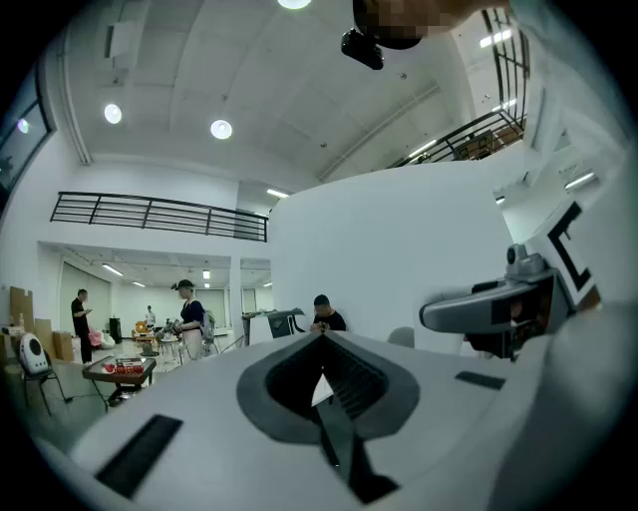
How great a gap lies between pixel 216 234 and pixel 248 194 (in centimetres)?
230.9

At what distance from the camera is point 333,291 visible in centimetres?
206.2

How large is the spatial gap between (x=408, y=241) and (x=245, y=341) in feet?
9.97

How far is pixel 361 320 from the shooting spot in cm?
166.5

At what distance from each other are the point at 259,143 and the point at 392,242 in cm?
556.4

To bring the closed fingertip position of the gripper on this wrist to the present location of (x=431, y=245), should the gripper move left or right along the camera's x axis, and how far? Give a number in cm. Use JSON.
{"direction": "right", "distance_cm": 105.6}

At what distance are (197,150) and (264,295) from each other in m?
6.21

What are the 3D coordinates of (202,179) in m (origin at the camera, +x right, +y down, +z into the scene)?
(-3.561, -2.319, 3.712)

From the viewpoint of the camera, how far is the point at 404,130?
4.28 m

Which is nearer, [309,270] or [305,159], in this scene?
[309,270]

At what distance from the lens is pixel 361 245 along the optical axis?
1807mm

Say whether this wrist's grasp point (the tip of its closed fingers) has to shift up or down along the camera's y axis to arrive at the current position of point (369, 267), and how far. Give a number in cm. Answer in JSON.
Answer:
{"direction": "down", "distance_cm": 11.7}

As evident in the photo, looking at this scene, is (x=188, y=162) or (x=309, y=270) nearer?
(x=309, y=270)

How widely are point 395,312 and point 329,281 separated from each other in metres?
1.01

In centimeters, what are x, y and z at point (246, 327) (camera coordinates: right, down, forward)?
(-132.7, 140.5, 250.0)

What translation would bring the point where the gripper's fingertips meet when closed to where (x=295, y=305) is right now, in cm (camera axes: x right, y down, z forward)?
(-41.7, 94.2, 261.8)

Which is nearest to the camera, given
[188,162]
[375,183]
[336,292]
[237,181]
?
[375,183]

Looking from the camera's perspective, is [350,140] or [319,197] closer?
[319,197]

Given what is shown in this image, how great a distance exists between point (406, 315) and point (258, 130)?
6079 millimetres

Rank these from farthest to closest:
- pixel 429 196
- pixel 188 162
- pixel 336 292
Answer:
pixel 188 162, pixel 336 292, pixel 429 196

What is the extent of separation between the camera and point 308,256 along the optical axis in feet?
8.55

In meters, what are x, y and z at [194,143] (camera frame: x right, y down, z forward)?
(-3.807, -3.439, 3.228)

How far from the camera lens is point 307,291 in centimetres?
250.7

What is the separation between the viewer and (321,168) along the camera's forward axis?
596.2 centimetres

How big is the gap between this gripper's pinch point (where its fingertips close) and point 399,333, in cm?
160.4

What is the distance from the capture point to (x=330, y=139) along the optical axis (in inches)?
184.32

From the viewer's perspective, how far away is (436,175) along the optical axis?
3.817 feet
